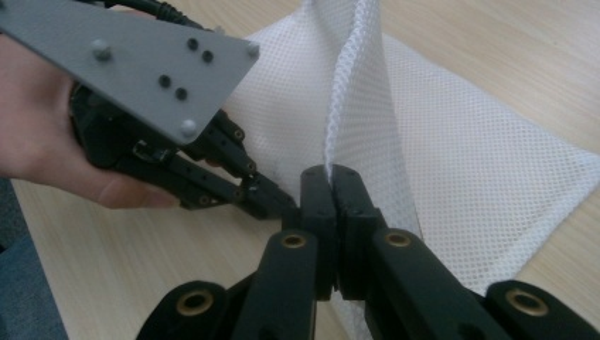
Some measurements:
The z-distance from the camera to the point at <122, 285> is 0.217 m.
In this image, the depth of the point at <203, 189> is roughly 0.178 m.
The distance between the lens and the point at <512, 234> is 0.210 m.
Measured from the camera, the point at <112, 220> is 0.242 m away.
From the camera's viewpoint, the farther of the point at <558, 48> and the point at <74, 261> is the point at <558, 48>.
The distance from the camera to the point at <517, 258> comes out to 0.201 m.
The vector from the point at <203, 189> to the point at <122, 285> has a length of 0.107 m.
